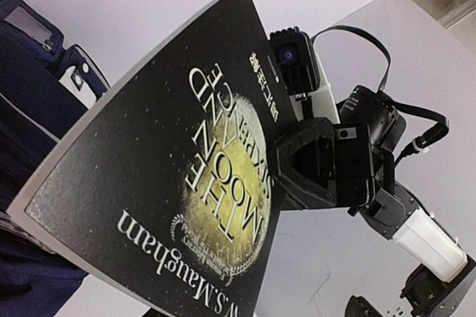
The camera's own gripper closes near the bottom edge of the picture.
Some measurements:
How far off are the gripper fingertips from the bag near column 38, row 76, in centimeters? Roughly is fine. Say it as you would aloud.

thirty-three centimetres

